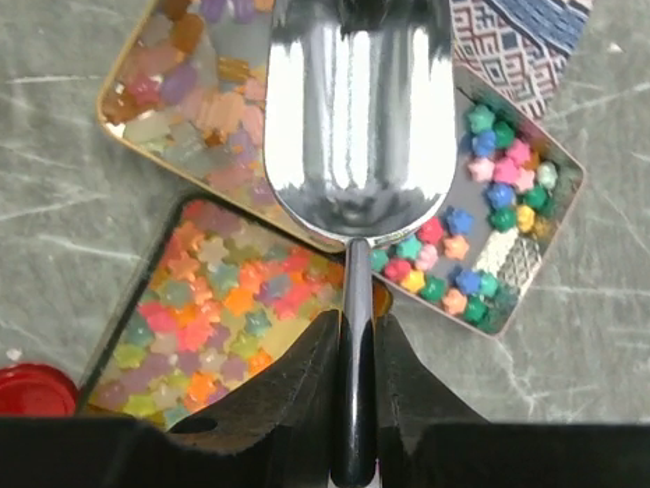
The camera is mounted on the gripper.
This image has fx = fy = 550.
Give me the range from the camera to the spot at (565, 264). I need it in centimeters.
53.6
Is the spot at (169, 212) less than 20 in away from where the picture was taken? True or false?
true
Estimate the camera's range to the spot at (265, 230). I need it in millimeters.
414
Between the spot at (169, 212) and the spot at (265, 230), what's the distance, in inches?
2.7
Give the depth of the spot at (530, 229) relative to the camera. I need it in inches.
19.4
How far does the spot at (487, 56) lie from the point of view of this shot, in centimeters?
45.5
